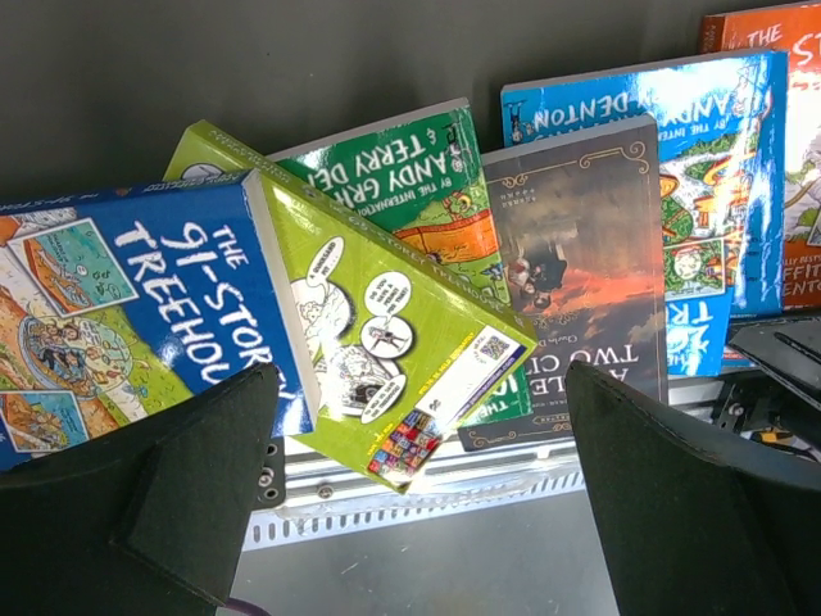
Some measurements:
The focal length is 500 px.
> Which way, right or left, should you tell someone standing in front of the camera and facing it to turn so the blue book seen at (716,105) is straight ahead?
left
> Would the blue book have to move leftward in the picture to reach its centre?
yes
